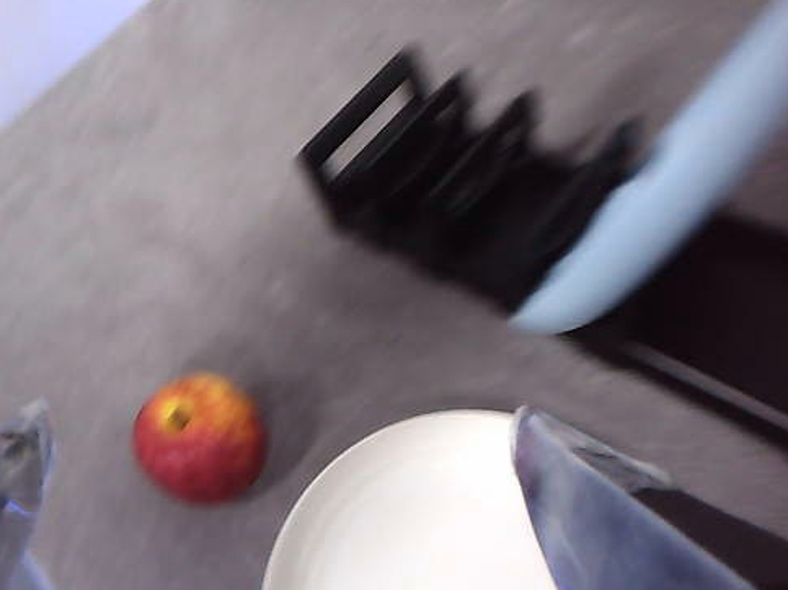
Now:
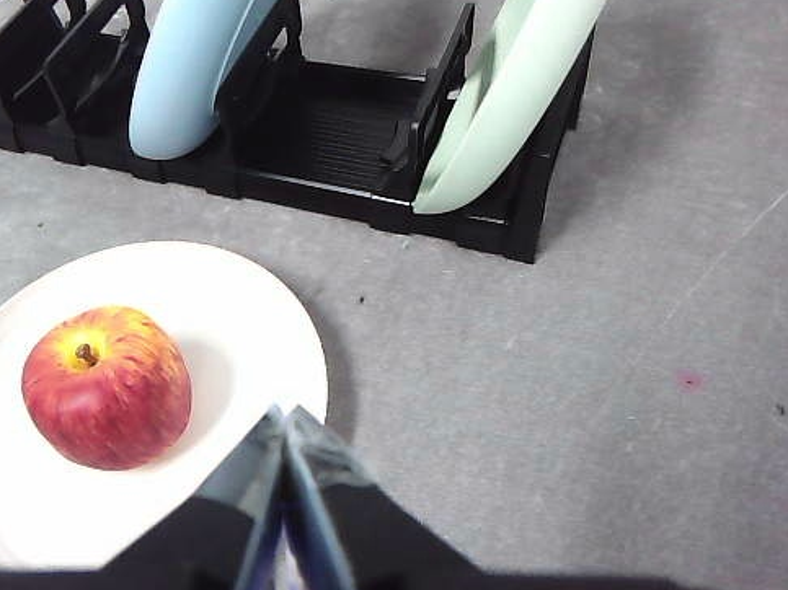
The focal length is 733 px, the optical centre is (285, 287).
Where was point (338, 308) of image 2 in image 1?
hidden
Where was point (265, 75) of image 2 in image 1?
hidden
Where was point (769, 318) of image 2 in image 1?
out of view
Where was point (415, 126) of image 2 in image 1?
out of view
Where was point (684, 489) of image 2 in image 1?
out of view
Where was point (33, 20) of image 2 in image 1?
[419, 126]
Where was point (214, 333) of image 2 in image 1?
hidden
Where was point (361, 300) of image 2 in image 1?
hidden
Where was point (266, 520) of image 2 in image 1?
on the gripper
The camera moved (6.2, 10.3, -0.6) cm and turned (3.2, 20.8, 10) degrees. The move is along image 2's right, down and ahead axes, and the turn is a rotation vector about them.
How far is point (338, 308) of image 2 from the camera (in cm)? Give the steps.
In image 1: hidden, so can't triangulate
Depth by eye ≈ 39.9 cm
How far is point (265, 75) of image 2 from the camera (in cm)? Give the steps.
In image 1: hidden, so can't triangulate
Depth by eye ≈ 48.2 cm
